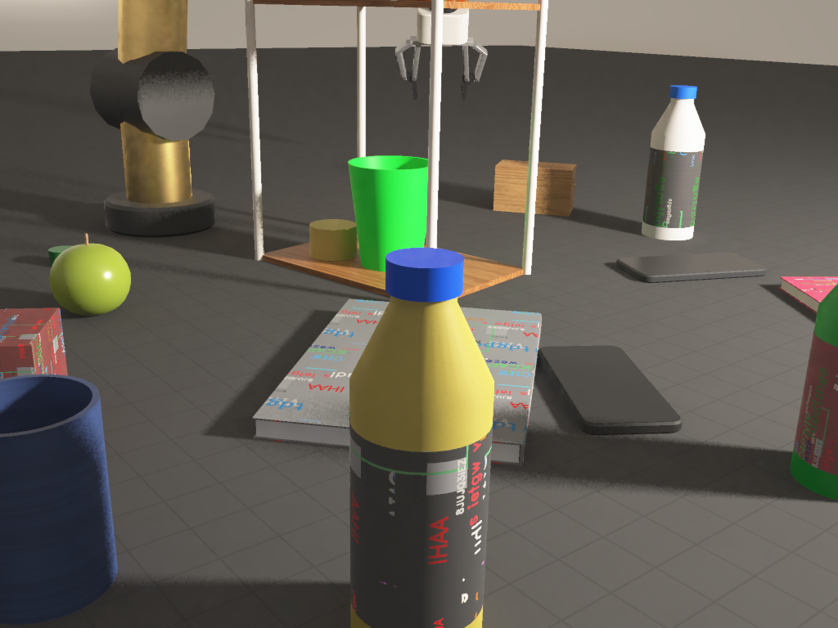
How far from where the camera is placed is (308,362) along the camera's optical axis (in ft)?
2.108

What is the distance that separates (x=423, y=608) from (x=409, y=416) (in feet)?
0.278

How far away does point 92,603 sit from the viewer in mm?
404

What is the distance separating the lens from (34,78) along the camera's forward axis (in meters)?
3.043

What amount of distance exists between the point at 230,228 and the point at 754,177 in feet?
2.961

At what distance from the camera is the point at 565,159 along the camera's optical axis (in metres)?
1.639

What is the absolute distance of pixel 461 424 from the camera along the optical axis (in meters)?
0.336

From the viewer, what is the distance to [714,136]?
6.524 feet

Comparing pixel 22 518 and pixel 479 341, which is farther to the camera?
pixel 479 341

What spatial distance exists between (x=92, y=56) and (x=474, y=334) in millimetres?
4127

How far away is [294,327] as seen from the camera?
75.5 centimetres

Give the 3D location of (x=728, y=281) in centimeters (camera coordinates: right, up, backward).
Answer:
(31.5, 3.3, -91.0)

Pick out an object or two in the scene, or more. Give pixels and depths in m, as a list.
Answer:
- cylinder (333, 239): 0.924 m

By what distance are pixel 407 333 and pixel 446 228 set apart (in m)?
0.779

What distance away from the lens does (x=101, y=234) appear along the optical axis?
104.2cm

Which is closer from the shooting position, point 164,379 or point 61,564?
point 61,564

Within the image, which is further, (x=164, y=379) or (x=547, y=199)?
(x=547, y=199)

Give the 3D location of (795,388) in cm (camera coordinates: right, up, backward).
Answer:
(27.6, -5.4, -65.4)
